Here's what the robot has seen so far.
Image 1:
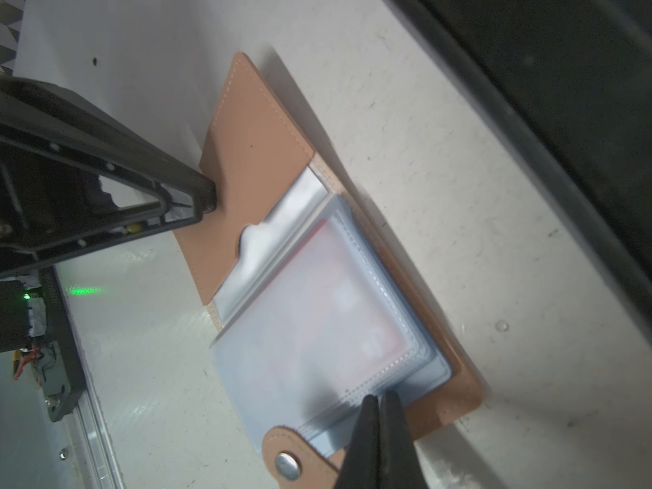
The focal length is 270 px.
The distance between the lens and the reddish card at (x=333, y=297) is 0.099 metres.
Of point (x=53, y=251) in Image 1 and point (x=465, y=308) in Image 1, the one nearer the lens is point (x=465, y=308) in Image 1.
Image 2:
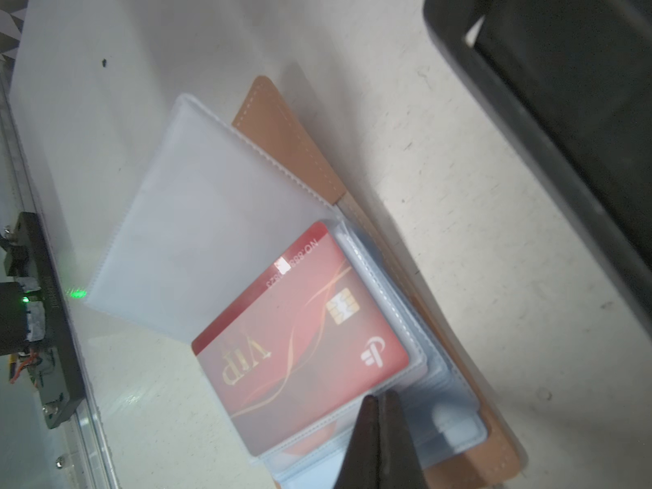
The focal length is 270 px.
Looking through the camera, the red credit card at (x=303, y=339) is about 0.102 metres away.
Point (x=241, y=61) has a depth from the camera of 0.143 metres.
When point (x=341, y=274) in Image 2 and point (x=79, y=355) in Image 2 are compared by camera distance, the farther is point (x=79, y=355) in Image 2.
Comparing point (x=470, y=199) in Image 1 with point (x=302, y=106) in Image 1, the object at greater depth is point (x=302, y=106) in Image 1.
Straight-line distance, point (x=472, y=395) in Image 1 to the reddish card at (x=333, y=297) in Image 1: 0.054 metres.
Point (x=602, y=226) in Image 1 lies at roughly 0.064 metres from the camera.
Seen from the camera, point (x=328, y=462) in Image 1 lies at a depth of 0.086 metres.
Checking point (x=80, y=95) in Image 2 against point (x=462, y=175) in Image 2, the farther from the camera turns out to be point (x=80, y=95) in Image 2.
